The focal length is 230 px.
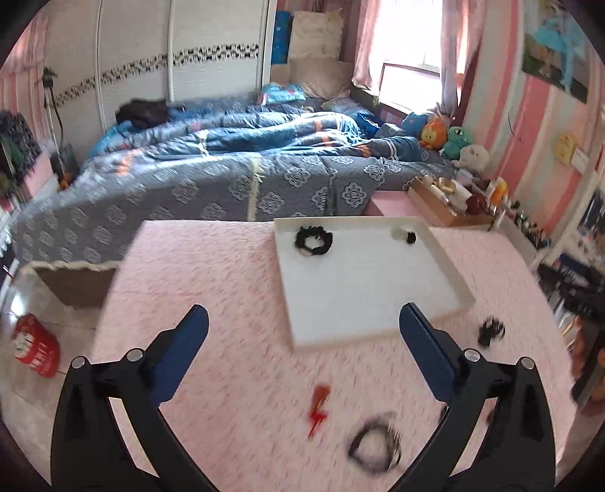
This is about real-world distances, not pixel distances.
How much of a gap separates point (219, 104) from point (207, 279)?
6.931 feet

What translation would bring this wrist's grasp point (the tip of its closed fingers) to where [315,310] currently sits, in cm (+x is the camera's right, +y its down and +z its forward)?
(2.0, 6.5, 19.6)

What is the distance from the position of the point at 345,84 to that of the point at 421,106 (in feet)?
2.926

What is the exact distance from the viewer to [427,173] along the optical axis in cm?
82.3

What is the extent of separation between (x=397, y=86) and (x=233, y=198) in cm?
196.3

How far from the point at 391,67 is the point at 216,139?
181.6 cm

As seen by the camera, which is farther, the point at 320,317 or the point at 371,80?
the point at 371,80

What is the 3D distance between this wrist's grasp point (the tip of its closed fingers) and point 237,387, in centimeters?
19.0

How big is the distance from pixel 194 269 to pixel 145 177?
493 millimetres

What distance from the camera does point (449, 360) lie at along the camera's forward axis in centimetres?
6.3

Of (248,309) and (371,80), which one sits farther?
(371,80)

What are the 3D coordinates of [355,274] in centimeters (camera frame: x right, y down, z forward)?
(8.9, 5.5, 38.4)

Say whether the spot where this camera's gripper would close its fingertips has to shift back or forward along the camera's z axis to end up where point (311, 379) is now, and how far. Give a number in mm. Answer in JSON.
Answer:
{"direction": "forward", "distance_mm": 122}

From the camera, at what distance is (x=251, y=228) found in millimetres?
437

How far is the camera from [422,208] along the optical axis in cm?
72.7

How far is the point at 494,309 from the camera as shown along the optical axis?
0.343 m

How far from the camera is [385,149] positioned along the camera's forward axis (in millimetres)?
940

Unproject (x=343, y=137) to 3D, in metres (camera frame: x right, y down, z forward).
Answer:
(0.243, -0.605, 1.264)

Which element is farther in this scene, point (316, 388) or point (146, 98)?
point (146, 98)

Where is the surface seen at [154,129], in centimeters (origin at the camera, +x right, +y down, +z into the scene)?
(-103.7, -78.9, 126.9)

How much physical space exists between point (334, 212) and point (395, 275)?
0.426 m

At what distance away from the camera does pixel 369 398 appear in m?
0.235

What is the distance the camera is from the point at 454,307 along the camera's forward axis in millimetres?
348

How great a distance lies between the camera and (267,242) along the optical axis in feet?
1.373

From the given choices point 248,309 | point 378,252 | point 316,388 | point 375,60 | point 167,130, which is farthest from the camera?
point 375,60

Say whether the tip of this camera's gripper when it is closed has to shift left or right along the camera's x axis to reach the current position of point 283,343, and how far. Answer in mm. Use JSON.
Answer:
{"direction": "left", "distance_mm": 25}

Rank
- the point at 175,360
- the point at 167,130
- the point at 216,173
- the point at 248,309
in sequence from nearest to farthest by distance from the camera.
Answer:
the point at 175,360, the point at 248,309, the point at 216,173, the point at 167,130
